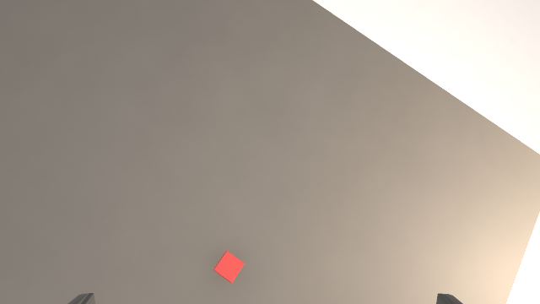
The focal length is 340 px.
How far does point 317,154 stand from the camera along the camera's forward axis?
0.398m

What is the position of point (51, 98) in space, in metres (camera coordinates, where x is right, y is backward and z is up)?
(-0.235, -0.368, 0.058)

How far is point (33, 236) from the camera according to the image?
329mm

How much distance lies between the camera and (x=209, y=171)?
0.373m

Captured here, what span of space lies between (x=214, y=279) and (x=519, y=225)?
14.39 inches

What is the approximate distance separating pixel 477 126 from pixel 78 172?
18.83 inches

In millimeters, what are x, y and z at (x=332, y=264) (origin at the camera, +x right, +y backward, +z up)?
(67, -366, -121)

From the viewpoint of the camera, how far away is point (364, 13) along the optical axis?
1.490m

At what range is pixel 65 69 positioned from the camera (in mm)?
379

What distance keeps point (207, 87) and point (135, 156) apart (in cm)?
11.2

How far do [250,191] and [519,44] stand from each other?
1.765 metres

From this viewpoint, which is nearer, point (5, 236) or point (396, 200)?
point (5, 236)

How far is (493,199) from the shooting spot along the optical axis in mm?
417

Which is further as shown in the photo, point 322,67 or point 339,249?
point 322,67

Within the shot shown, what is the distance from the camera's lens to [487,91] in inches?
58.10

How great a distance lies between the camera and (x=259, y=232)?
0.363m

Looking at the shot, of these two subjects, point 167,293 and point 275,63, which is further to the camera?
point 275,63
